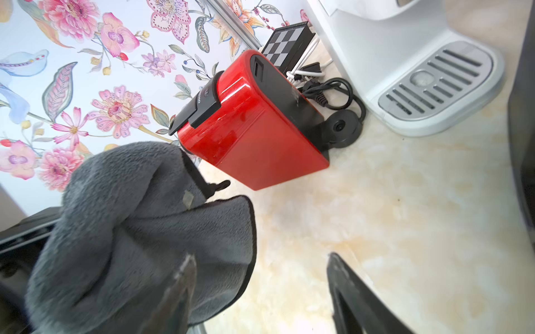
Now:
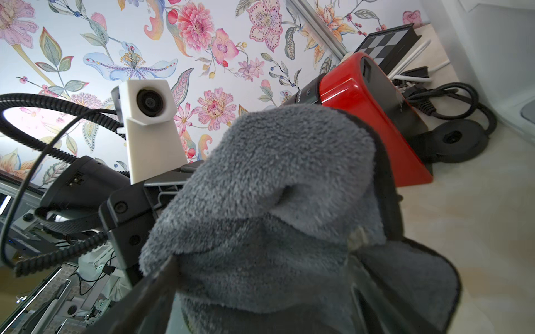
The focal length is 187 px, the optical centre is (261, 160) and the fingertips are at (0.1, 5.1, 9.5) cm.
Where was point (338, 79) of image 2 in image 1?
[231, 78]
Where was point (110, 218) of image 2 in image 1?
out of view
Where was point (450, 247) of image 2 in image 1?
[343, 223]
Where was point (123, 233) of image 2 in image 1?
out of view
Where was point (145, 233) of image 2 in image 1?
out of view
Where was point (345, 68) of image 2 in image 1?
[236, 67]
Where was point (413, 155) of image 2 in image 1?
[310, 145]
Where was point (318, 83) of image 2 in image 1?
[216, 82]
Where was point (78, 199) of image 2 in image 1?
out of view
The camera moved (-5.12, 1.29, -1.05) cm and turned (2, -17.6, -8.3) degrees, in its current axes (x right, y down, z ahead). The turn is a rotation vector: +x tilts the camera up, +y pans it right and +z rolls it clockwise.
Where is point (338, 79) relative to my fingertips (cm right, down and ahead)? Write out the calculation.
Same point in image 1: (231, 78)
Lens distortion: small
Without the rotation = (231, 78) rotated by (-2, 17.6, 8.3) degrees = (300, 86)
Shift in x = 300 - 338 = -38 px
Pixels from centre = 300 - 261 = 39 px
Depth = (focal length * move right - pixels from centre * move ahead) / shift = (187 * (-5.12) - 39 * (-1.05)) / (-38) = (-957.44 - (-40.95)) / (-38) = -916.49 / (-38) = 24.1 cm
Right of the camera: about 9.9 cm
Down from the camera: about -9.7 cm
Offset = (right, down, depth) - fingertips = (9.9, -9.7, 24.1) - (0.1, 5.1, 9.5) = (9.8, -14.8, 14.6) cm
Would the fingertips close on that exact spot? no
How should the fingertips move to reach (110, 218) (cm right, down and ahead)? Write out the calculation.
Same point in image 1: out of view, so can't triangulate
Depth by eye: about 12.0 cm
Right of the camera: about -9.7 cm
Down from the camera: about 3.5 cm
Offset = (right, down, depth) - fingertips = (-9.7, 3.5, 12.0) - (0.1, 5.1, 9.5) = (-9.8, -1.6, 2.5) cm
Would the fingertips close on that exact spot? no
